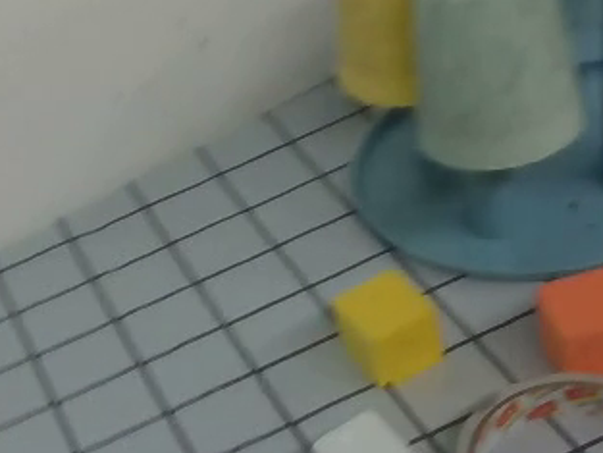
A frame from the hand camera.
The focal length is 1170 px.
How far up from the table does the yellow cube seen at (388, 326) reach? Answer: 3.7 centimeters.
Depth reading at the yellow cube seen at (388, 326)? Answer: 51.6 centimeters.
